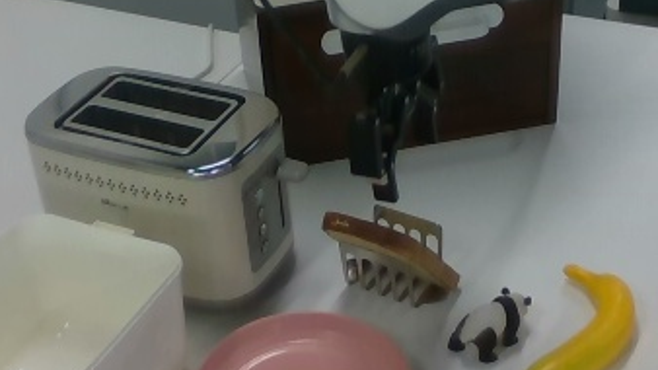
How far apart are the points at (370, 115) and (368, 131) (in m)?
0.013
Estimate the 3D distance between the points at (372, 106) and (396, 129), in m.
0.032
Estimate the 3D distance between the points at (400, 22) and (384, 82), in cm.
18.2
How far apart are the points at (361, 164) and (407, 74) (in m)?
0.087
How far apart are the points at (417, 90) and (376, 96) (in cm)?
5.4
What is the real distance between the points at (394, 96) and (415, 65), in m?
0.038
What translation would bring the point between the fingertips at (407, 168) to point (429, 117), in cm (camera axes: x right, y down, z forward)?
2.1, -4.6, 1.0
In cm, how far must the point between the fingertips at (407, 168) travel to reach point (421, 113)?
5.3
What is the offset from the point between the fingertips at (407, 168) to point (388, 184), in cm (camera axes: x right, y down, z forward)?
-2.2, 1.2, -5.0
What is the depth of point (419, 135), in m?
1.108
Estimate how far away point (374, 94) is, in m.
0.994
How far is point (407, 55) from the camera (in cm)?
97.1
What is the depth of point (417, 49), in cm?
97.5
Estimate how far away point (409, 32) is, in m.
0.816
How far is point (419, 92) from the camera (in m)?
1.037
